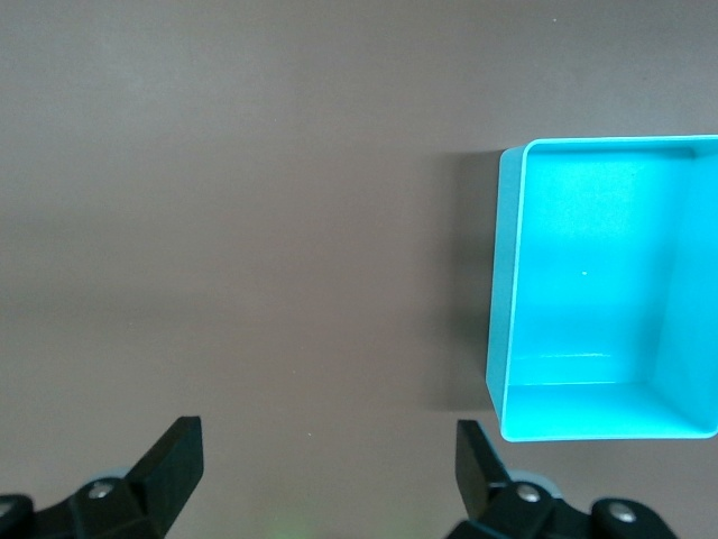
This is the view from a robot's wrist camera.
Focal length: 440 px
Q1. How much larger is the depth of the blue bin at (606,326) than that of pixel (554,46)?
A1. around 8.6 cm

Q2. Out of pixel (560,469) and pixel (108,96), which one is the farther away?
A2. pixel (560,469)

Q3. Say how much deeper pixel (303,182) sits than pixel (121,491).
A3. around 39.2 cm

Q4. Is it pixel (449,200) or pixel (500,495) that's closer to the camera?
A4. pixel (500,495)

